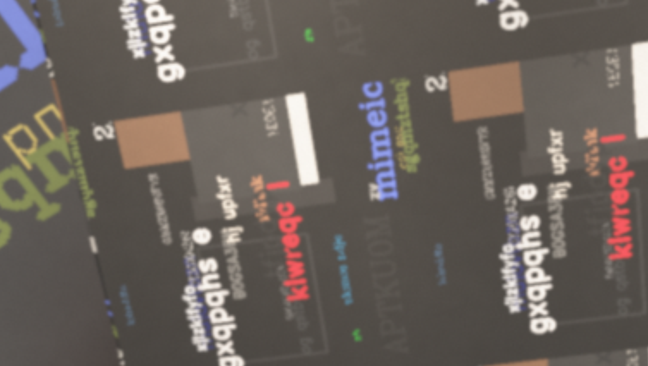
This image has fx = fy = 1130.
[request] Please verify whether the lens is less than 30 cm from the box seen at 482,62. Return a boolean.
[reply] True
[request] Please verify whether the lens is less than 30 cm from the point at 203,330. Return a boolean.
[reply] True
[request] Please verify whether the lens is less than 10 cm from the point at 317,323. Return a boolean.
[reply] False
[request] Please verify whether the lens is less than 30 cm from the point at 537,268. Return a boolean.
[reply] True
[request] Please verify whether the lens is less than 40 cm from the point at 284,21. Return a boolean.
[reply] True
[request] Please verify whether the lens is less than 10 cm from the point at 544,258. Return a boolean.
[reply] False
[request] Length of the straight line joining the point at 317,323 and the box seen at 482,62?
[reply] 5.8 cm.
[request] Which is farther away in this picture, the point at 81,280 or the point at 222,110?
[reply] The point at 81,280.
